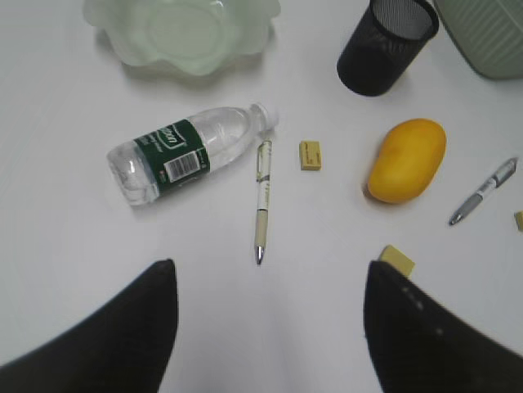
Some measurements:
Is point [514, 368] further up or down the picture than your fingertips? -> down
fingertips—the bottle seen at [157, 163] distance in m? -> 0.258
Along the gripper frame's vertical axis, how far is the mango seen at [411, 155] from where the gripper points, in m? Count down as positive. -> 0.050
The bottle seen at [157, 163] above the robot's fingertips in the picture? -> yes
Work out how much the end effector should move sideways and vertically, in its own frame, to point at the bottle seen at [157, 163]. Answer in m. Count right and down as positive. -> -0.096, 0.040
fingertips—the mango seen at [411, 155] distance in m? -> 0.334
